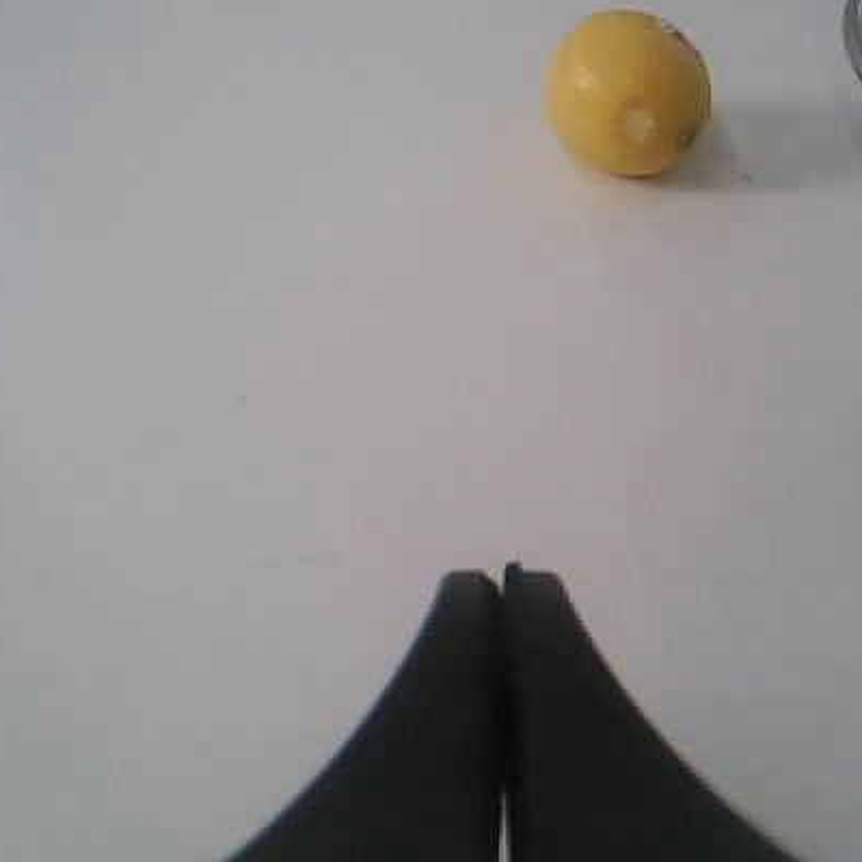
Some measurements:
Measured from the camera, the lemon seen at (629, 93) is 36 centimetres away.
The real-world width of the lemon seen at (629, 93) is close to 6 centimetres.
